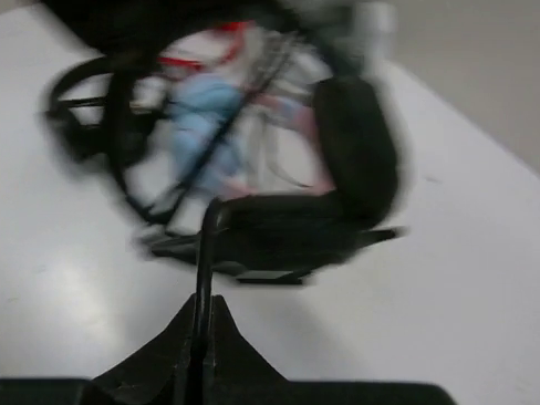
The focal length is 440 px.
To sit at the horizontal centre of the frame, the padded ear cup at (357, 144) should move left.
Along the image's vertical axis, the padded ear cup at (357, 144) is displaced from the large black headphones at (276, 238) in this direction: up.
